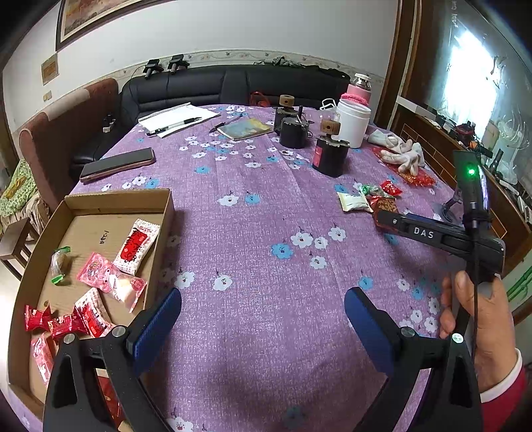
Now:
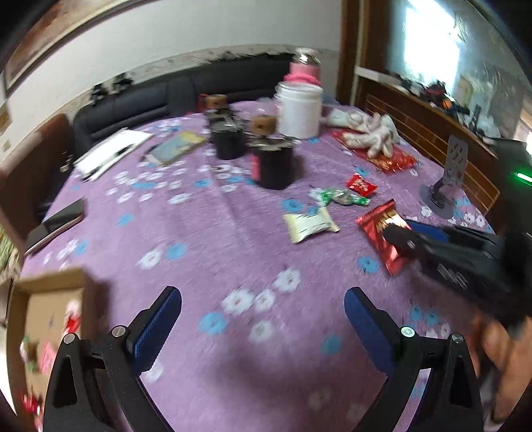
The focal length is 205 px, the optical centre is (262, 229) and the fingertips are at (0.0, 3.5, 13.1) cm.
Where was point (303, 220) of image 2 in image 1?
[350, 197]
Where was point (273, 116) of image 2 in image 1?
[336, 122]
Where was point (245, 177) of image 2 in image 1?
[306, 163]
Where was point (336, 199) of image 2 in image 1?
[372, 192]
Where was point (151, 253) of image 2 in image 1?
[229, 196]
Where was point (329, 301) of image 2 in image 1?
[365, 254]
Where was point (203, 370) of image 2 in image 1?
[271, 284]
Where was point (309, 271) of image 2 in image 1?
[351, 232]
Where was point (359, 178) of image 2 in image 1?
[390, 183]
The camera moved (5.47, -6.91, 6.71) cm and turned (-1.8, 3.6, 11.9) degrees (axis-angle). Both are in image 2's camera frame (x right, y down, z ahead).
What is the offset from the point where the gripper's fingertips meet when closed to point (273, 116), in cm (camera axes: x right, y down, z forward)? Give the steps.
Match in image 1: (336, 122)
Lens distortion: too large to triangulate
Depth by eye: about 23.1 cm
Right of the camera: about 1.3 cm
Down from the camera: about -14.3 cm
Offset = (right, down, depth) - fingertips = (1.3, -14.3, 23.1) - (0.0, 3.5, 13.1) = (1.3, -17.8, 10.0) cm
Between the fingers? no
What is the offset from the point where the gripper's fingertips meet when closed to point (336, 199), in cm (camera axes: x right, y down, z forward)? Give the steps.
Match in image 1: (372, 192)
Lens distortion: too large to triangulate
Depth by eye: about 25.0 cm
Right of the camera: about 9.5 cm
Down from the camera: about -3.8 cm
Offset = (right, down, depth) - fingertips = (9.5, -3.8, 25.0) - (0.0, 3.5, 13.1) = (9.5, -7.3, 11.9) cm
Between the fingers? no
